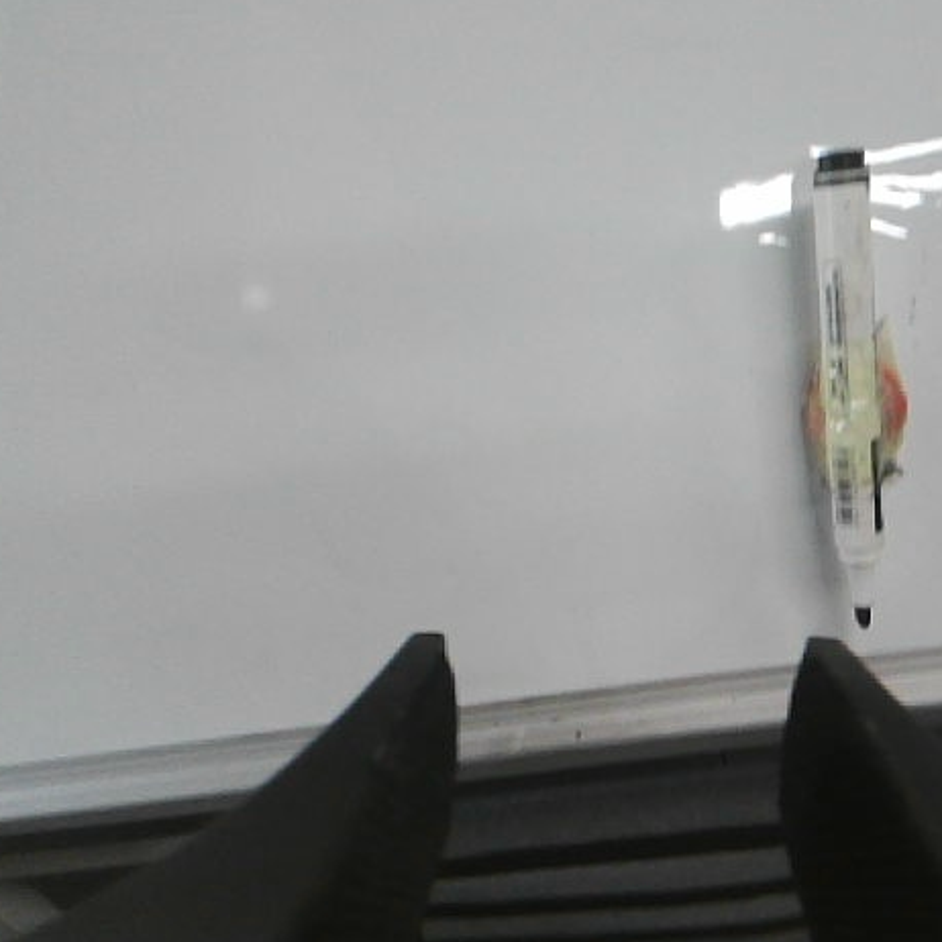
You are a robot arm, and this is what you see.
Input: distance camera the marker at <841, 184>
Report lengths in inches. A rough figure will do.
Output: 11in
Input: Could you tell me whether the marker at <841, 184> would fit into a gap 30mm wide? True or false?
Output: true
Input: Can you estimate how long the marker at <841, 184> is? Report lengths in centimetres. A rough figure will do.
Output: 14cm
